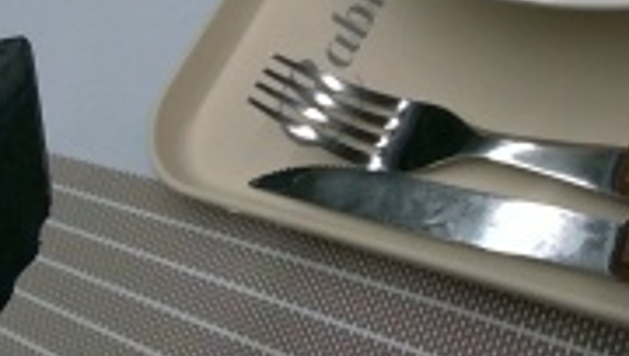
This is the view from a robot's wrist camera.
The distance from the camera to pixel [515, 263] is 7.1in.
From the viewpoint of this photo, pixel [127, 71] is 11.7in away.
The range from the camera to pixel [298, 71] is 9.8in.
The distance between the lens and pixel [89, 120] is 11.4in.
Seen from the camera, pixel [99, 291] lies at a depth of 9.5in.
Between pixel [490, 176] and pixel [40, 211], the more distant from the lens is pixel [490, 176].
